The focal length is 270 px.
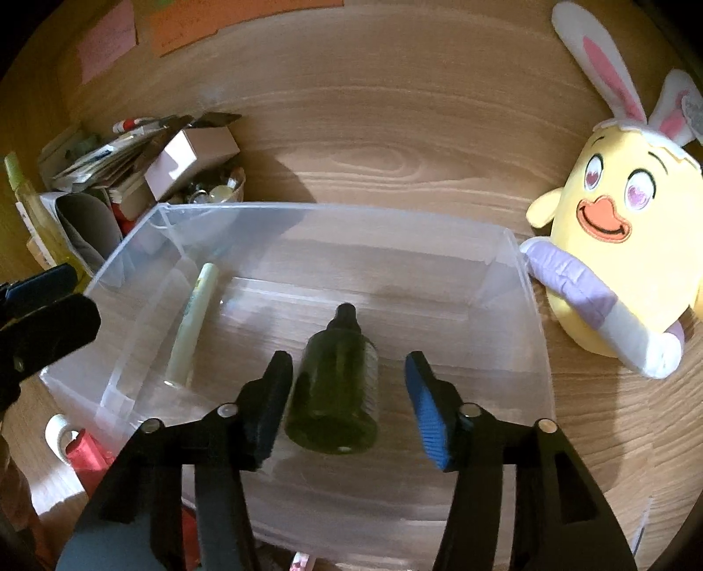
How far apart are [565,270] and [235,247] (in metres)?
0.225

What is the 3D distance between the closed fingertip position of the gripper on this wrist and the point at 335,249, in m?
0.079

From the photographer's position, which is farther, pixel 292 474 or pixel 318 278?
pixel 318 278

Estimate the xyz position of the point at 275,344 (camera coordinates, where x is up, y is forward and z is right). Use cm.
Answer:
(-3.7, 18.2, -5.0)

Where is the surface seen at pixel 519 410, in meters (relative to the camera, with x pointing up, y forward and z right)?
(-0.053, 0.094, 0.077)

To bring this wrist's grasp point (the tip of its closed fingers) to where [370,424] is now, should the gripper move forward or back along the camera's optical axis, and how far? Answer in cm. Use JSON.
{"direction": "back", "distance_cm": 3.2}

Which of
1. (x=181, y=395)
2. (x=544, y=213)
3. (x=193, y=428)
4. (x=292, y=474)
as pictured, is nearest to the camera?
(x=193, y=428)

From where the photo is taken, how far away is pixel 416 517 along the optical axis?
0.104 metres

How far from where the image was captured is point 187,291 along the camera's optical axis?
0.210m

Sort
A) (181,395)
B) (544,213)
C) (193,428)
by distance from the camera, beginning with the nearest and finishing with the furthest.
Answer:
1. (193,428)
2. (181,395)
3. (544,213)

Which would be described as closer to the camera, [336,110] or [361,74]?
[361,74]

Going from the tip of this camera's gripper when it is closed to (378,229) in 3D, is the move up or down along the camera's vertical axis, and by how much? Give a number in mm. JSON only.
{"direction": "up", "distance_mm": 73}

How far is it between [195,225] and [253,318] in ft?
0.280

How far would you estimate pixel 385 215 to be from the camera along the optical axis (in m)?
0.148

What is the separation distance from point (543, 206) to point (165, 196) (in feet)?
1.187

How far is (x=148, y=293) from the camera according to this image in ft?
0.575

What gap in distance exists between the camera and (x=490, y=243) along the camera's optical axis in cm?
14.6

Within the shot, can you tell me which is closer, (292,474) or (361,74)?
(292,474)

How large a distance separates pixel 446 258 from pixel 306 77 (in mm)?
192

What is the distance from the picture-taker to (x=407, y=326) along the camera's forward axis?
18.7cm

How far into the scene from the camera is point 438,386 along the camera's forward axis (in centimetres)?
9.0

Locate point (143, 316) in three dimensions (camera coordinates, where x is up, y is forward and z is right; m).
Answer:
(-0.020, 0.170, -0.161)

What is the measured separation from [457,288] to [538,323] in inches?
3.38

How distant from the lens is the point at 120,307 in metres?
0.146

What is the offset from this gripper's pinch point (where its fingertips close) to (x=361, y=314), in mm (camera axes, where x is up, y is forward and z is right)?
(20, 66, 10)

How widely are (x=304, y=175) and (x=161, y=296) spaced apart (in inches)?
7.06

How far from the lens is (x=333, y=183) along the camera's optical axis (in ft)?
0.847
